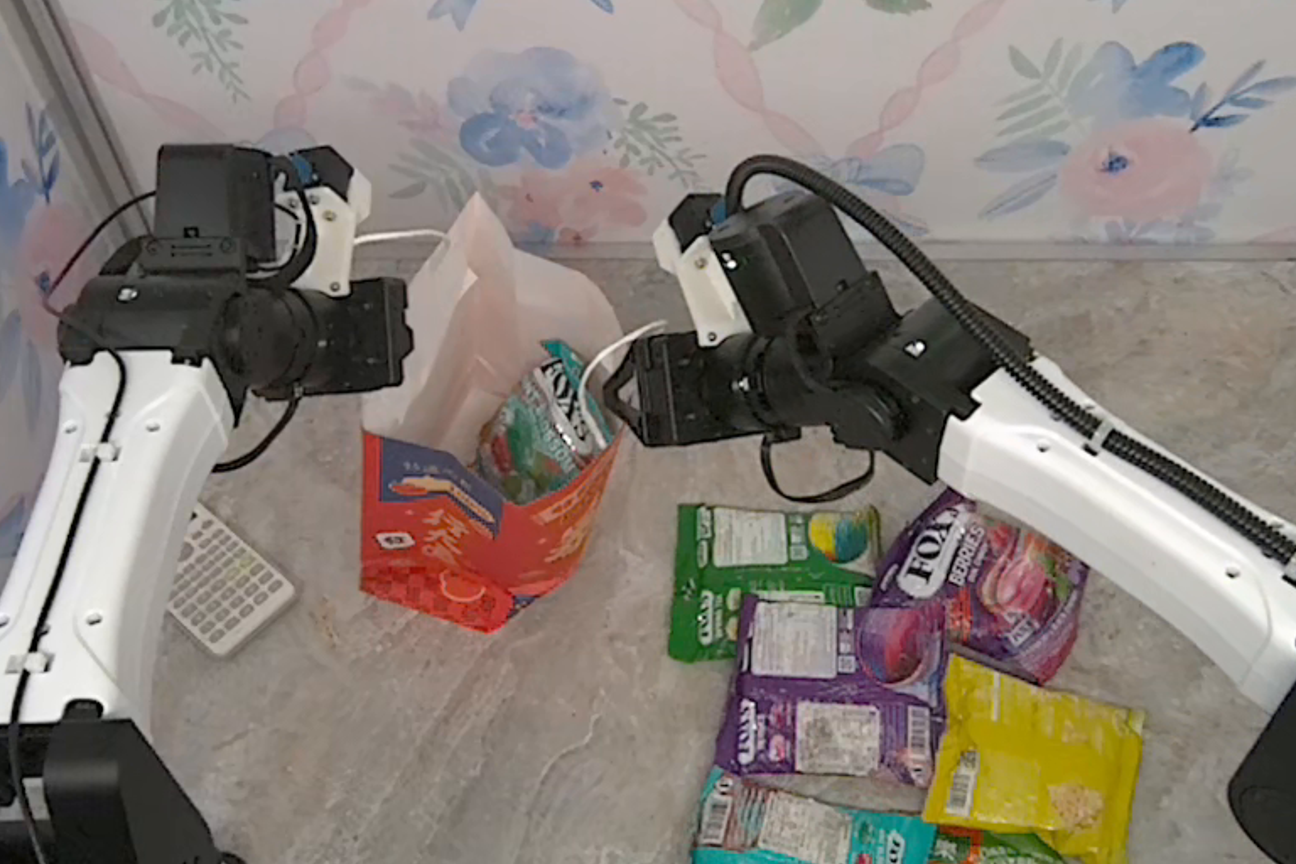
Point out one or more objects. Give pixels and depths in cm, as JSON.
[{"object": "white calculator", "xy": [226, 589], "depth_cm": 98.0}, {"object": "yellow snack packet", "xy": [1006, 741], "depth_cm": 88.2}]
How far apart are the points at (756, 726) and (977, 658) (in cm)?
17.6
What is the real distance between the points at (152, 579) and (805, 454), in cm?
66.0
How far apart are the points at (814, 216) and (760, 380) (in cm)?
10.6
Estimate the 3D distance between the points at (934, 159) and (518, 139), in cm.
39.2
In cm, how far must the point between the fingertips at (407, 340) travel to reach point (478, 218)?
11.0
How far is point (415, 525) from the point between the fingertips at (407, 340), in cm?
13.5
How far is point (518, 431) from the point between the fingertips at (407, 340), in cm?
14.6
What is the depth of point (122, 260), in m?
0.63
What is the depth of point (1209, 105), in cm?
114.5
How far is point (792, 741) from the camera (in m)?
0.90
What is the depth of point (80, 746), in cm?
43.4
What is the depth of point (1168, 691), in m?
0.94
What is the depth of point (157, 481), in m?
0.52
